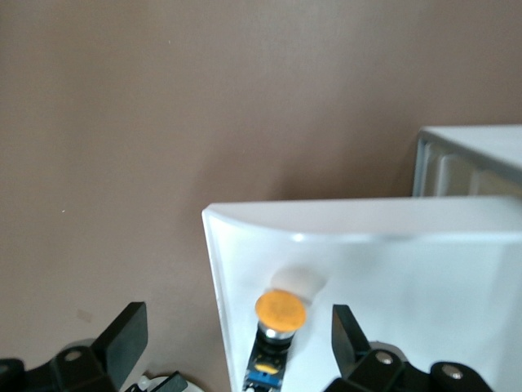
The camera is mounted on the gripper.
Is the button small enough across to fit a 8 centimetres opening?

yes

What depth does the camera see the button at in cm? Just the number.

23.6

